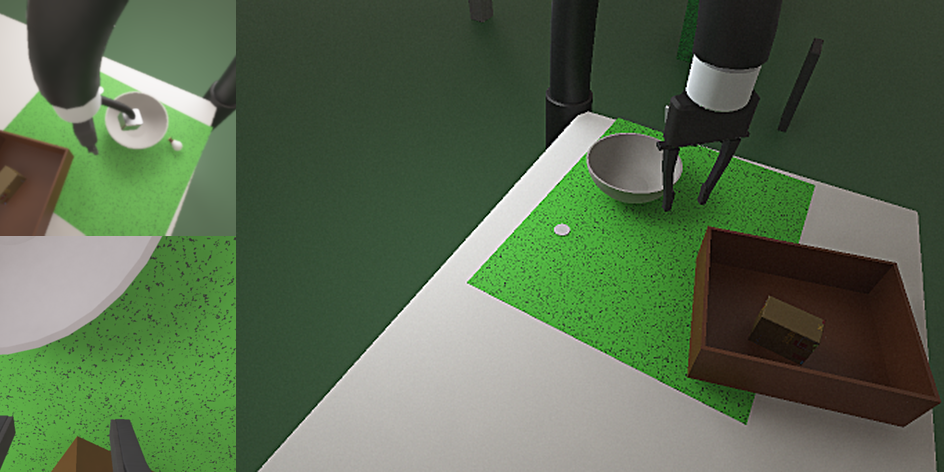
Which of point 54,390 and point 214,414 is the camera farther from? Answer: Point 214,414.
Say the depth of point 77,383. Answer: Approx. 0.147 m.
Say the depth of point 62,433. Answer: Approx. 0.161 m.
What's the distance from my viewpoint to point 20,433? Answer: Approx. 0.156 m.
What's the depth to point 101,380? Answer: Approx. 0.149 m.
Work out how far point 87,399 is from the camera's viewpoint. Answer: Approx. 0.153 m.
